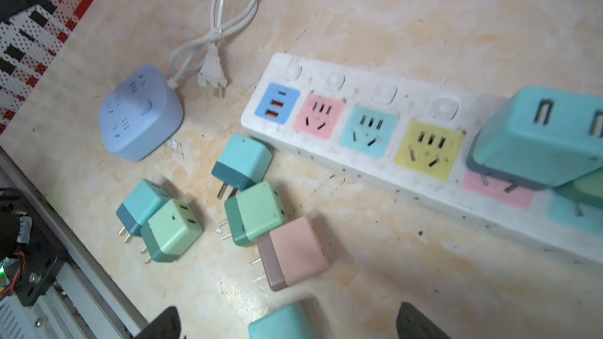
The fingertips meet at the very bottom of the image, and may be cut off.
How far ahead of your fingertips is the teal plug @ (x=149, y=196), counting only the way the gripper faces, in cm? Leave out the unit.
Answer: 14.1
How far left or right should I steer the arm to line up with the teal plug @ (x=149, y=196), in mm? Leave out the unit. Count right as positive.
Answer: -140
